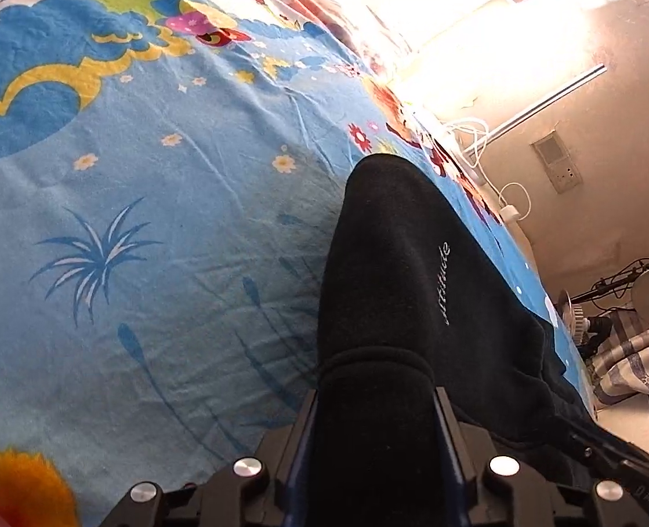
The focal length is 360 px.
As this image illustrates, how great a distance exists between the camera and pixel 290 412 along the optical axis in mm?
134

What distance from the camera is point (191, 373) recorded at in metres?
0.12

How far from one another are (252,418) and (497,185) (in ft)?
3.15

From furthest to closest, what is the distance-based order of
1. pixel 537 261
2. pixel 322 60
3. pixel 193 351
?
1. pixel 537 261
2. pixel 322 60
3. pixel 193 351

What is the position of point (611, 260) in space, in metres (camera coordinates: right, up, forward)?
(0.886, 0.042, 0.857)

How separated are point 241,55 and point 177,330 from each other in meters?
0.25

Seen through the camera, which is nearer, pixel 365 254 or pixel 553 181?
pixel 365 254

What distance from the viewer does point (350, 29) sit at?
525mm

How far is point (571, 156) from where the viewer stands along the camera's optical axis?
774mm

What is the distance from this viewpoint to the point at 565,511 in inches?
1.96

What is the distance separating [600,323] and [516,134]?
54.8 cm

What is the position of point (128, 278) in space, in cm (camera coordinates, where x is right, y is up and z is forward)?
(-7.3, -0.3, 11.9)

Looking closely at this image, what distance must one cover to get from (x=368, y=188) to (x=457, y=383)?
11.2cm

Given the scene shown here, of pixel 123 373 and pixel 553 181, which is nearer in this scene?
pixel 123 373

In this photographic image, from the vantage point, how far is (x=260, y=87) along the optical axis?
0.25 meters

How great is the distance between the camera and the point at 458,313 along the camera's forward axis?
0.608 feet

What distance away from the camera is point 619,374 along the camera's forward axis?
0.55m

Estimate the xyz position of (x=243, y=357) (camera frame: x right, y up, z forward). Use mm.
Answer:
(-33, -36, 135)

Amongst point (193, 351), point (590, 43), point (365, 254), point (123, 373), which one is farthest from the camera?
point (590, 43)

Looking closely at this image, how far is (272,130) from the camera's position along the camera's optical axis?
0.752 feet

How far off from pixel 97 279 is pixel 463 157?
0.80 metres

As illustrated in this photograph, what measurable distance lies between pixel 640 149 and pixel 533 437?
0.99m

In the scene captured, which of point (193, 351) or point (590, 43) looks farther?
point (590, 43)
